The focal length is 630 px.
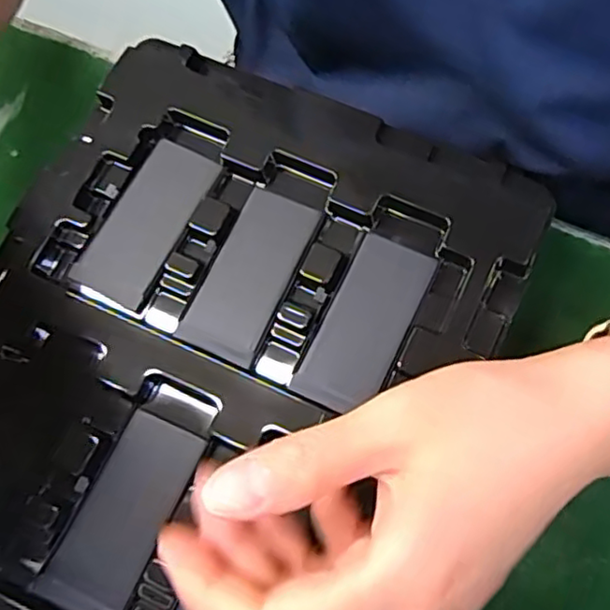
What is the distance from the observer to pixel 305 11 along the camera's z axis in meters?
0.303

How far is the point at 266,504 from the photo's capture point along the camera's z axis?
0.585 feet

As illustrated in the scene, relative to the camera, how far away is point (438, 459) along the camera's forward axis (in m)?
0.178

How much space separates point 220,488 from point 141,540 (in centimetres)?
9.9

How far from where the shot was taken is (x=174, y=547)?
19.9 centimetres

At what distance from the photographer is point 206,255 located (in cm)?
29.0

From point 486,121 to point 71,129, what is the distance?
0.238 m

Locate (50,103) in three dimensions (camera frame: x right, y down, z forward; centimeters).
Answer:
(-14.1, -11.6, 38.1)

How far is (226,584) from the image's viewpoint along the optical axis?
186 millimetres

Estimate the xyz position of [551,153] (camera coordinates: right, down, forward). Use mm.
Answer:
(106, -64, 255)

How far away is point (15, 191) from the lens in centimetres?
37.4

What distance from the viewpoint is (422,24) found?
23.5cm

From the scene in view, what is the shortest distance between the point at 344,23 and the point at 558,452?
205 mm

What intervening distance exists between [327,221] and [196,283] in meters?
0.064

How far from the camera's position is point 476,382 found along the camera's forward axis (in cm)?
19.4

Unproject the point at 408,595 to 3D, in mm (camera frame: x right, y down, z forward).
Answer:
(28, 75, 165)
